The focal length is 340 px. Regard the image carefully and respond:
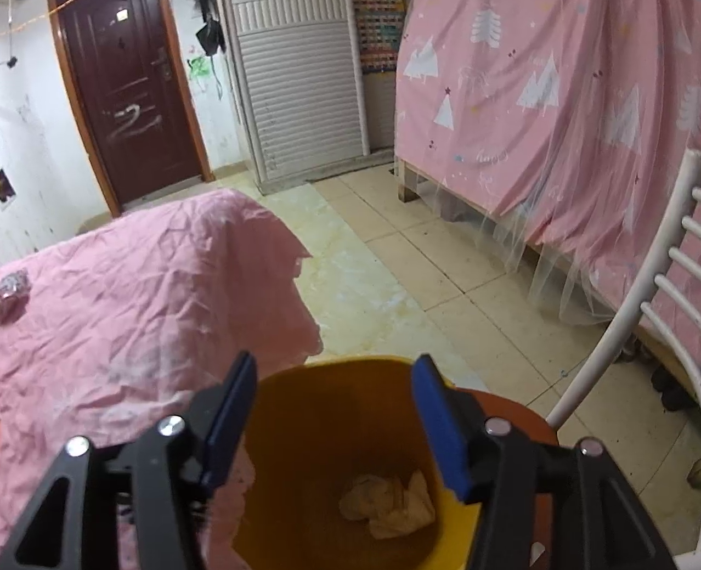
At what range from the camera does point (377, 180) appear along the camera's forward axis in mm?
2075

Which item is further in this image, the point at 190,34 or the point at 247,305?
the point at 190,34

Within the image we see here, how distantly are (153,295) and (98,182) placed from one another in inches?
103.35

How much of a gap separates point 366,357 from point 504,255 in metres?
1.106

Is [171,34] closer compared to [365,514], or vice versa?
[365,514]

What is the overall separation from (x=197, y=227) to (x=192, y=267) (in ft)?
0.202

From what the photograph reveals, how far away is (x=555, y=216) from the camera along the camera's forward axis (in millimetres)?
946

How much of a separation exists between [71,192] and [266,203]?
1.673 metres

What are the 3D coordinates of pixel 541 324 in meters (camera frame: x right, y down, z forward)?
(0.707, 0.146, 1.099)

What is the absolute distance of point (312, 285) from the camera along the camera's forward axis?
1.387 metres

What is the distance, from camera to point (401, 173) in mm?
1733

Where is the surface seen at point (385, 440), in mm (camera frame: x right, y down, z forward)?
(42, 179, 359)

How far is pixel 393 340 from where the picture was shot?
113.5 centimetres

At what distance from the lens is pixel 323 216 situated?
1.792m

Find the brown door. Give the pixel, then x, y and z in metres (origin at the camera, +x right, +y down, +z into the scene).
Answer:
[130,78], at (-1.557, -1.486, 1.699)

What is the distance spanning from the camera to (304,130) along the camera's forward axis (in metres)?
1.924

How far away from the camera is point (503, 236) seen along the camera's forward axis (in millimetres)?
1189

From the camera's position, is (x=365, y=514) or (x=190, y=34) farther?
(x=190, y=34)
